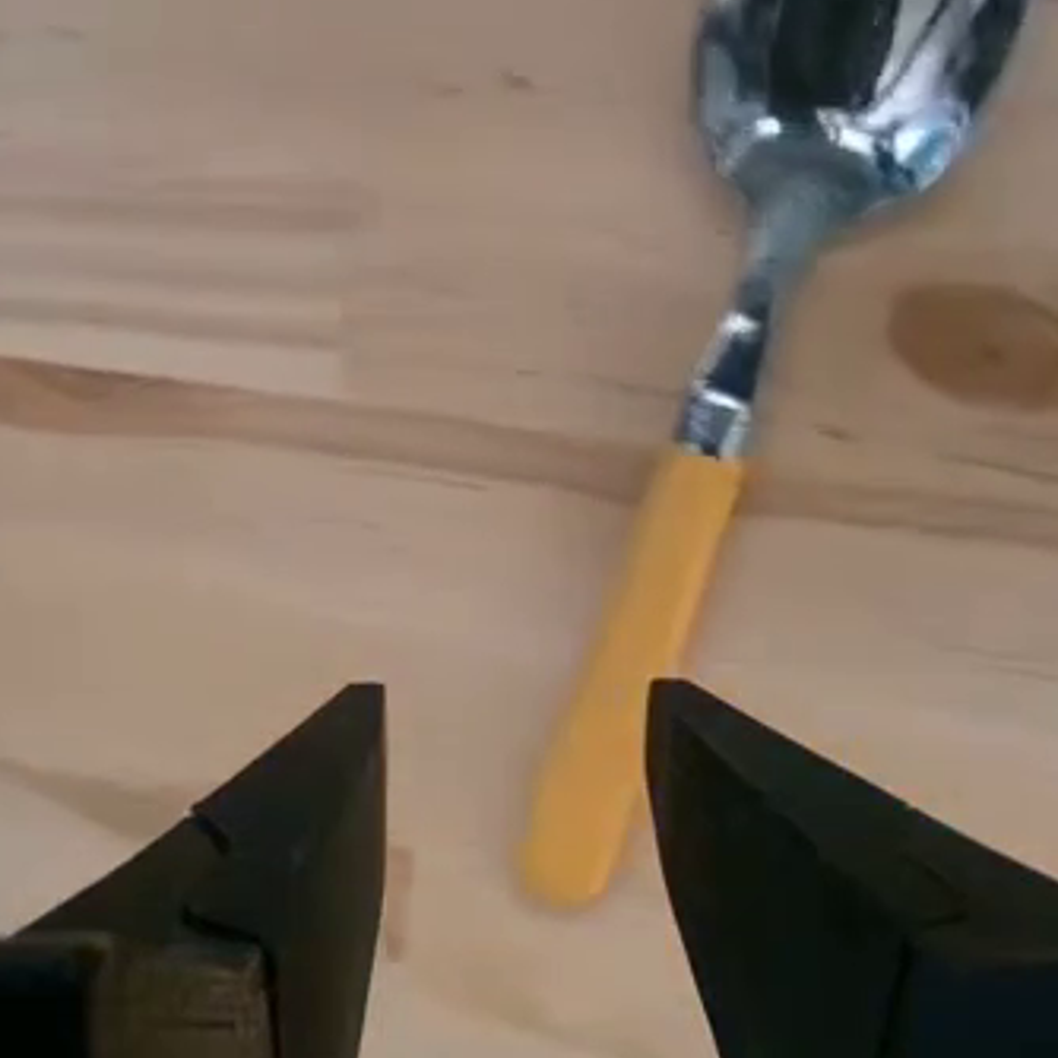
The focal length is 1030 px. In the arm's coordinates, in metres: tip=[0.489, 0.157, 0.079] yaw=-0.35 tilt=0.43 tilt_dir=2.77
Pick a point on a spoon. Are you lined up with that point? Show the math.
Spoon: at (723, 419)
Going straight down, the gripper lands at: (681, 517)
Offset right in the image ~ 0.006 m
Offset up in the image ~ 0.017 m
Image right, in the arm's axes = (cos(yaw), sin(yaw)) = (cos(-0.35), sin(-0.35)) = (0.939, -0.343)
Image up, in the arm's axes = (-sin(yaw), cos(yaw)) = (0.343, 0.939)
Move = offset right * image right + offset up * image up = 0.006 * (0.939, -0.343) + 0.017 * (0.343, 0.939) = (0.011, 0.014) m
Target = tip + move = (0.489, 0.157) + (0.011, 0.014) = (0.500, 0.171) m
Length of the move = sqrt(0.011**2 + 0.014**2) = 0.018 m
Lined up (within 0.02 m)? 0.018 < 0.02, so yes
